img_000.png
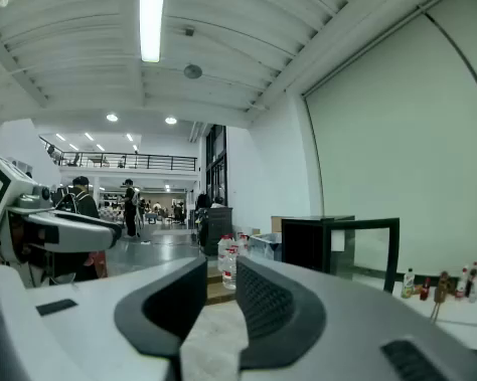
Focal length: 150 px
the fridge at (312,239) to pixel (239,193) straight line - 2.12 meters
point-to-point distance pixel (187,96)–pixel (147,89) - 0.64 meters
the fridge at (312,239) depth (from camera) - 1.10 meters
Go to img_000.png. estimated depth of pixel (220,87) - 1.95 meters
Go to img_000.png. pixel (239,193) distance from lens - 3.11 meters
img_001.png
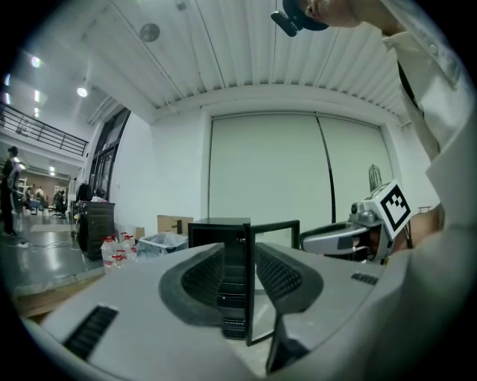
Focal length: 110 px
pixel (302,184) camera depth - 1.37 meters
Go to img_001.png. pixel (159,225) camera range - 1.33 meters
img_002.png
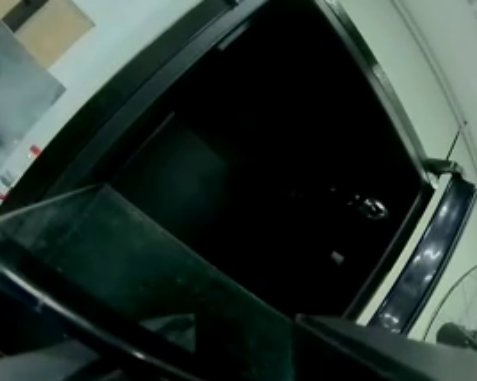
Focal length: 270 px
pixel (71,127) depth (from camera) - 0.17 meters
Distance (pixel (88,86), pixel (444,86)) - 2.19 meters
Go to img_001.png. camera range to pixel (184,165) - 1.42 meters
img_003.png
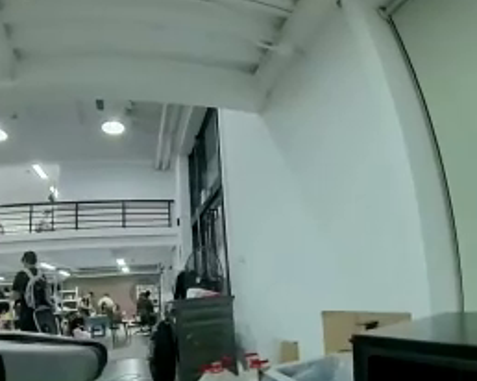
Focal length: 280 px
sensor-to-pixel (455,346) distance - 0.25 meters
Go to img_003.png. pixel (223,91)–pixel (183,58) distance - 0.39 meters
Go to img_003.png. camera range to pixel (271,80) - 2.18 meters
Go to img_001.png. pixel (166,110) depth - 1.54 meters
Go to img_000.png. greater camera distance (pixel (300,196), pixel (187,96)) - pixel (187,96)
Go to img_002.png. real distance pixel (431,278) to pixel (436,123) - 1.84 meters
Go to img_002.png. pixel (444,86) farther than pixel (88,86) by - 0.90 meters
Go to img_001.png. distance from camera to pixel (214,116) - 1.67 meters
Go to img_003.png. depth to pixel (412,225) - 0.96 meters
